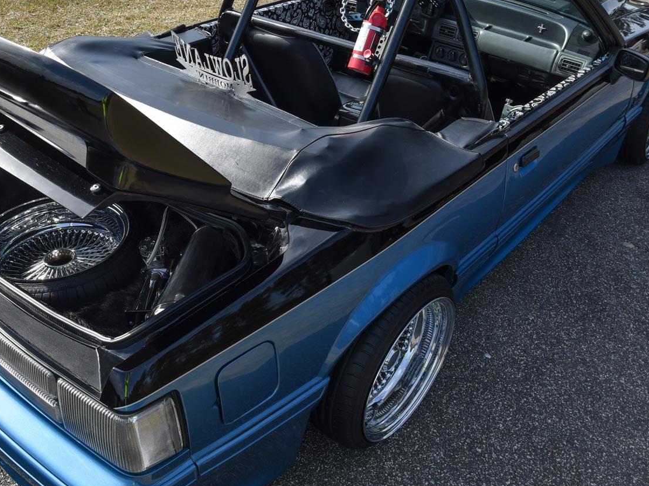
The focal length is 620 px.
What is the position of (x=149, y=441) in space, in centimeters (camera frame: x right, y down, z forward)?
(-43, 48, 149)

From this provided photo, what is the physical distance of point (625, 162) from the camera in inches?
167

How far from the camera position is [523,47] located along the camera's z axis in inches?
131

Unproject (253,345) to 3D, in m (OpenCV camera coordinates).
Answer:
(-0.19, 0.27, 1.64)

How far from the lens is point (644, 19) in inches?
153

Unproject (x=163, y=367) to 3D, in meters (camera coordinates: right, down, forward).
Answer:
(-0.39, 0.30, 1.47)

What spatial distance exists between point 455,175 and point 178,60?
1.27 m

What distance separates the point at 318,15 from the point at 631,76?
5.66 feet

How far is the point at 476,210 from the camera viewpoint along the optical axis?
2.40m

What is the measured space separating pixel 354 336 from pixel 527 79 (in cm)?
206

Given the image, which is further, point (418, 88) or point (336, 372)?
point (418, 88)

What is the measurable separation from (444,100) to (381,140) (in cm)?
70

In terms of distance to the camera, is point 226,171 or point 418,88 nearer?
point 226,171

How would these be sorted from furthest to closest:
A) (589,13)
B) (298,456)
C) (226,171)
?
(589,13) → (298,456) → (226,171)

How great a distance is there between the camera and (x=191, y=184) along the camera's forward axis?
1.45m

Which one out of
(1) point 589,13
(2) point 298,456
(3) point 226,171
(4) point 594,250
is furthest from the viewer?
(4) point 594,250

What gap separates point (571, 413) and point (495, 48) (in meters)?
1.90

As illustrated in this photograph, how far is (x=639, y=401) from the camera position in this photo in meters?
2.62

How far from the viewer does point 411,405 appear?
7.96ft

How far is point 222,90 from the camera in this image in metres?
2.27

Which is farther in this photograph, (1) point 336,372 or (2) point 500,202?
(2) point 500,202

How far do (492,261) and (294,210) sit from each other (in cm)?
136

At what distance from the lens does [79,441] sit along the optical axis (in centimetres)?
156
